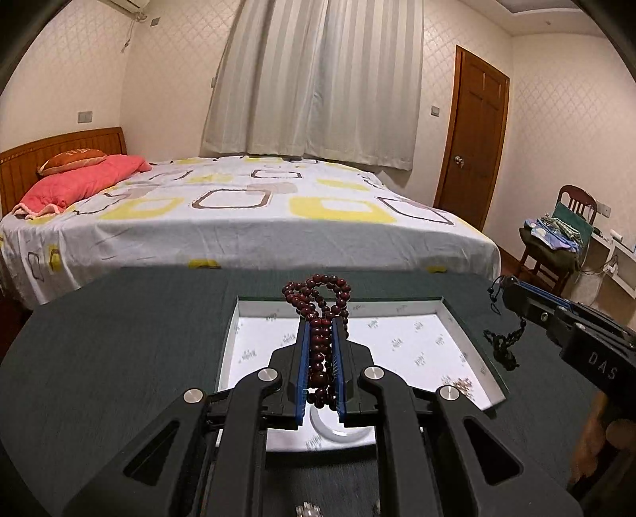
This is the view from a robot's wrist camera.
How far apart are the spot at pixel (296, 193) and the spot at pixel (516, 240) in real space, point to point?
240 cm.
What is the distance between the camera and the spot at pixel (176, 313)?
33 cm.
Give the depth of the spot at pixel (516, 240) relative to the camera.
190 cm.
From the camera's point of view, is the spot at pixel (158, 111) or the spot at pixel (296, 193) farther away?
The spot at pixel (158, 111).
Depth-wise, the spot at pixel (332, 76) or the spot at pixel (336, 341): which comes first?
The spot at pixel (336, 341).
